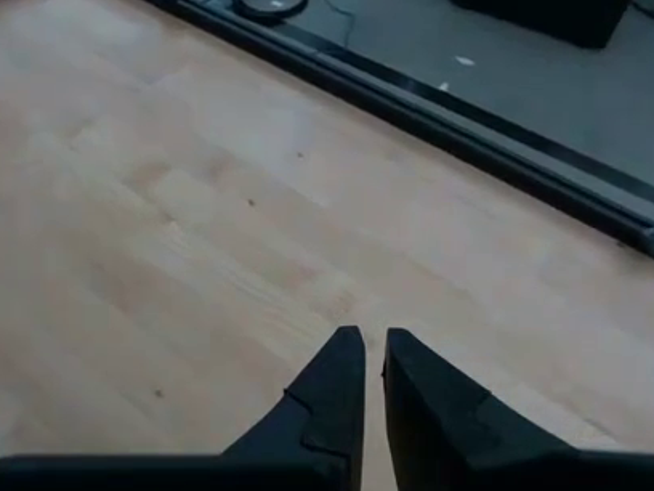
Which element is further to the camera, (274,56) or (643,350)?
(274,56)

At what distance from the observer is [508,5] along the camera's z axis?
183.4 cm

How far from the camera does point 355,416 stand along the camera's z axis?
71 millimetres

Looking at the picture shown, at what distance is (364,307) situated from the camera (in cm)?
39.7

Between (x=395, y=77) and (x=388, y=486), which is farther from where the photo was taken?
(x=395, y=77)

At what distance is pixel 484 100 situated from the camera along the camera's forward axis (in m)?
1.63

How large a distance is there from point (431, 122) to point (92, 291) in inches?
13.21

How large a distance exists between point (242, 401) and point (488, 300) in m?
0.20

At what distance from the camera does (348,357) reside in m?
0.09

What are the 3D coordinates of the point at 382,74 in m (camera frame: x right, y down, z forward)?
(0.174, -0.539, 1.670)

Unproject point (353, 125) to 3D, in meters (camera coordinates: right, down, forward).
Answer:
(0.025, -0.115, 0.511)

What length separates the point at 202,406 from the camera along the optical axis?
34.4 centimetres

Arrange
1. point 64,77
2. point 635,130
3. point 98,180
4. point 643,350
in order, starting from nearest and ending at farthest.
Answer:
point 643,350
point 98,180
point 64,77
point 635,130

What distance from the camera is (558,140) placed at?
1.55 metres

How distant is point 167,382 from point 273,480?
0.34m

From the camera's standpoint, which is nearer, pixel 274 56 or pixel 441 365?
pixel 441 365

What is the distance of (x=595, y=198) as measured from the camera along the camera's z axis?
18.06 inches

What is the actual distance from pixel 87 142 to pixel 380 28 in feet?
5.04

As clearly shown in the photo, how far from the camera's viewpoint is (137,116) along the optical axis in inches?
19.88

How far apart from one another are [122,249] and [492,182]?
0.33 m

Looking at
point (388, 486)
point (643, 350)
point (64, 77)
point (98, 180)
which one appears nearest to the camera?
point (388, 486)

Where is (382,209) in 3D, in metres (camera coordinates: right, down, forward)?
(0.047, -0.031, 0.453)

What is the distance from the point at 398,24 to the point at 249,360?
1720 mm
